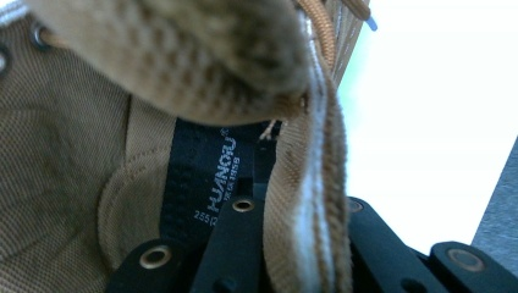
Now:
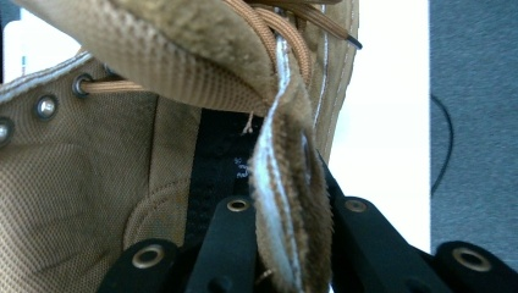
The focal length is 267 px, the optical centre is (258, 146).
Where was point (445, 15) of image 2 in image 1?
out of view
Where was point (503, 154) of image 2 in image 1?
out of view
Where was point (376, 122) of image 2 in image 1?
out of view
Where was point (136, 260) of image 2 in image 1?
on the gripper
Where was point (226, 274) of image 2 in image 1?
on the gripper
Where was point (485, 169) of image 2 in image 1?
out of view
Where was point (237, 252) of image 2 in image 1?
on the gripper
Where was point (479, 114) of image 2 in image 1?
out of view
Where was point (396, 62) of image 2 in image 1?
out of view
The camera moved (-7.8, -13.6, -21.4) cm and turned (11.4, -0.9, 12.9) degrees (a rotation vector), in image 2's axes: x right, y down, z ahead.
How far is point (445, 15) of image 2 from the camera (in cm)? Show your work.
Same point in image 1: out of view, so can't triangulate
Depth by eye ≈ 88.4 cm
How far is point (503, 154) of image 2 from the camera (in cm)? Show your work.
Same point in image 1: out of view, so can't triangulate
Depth by eye ≈ 86.7 cm
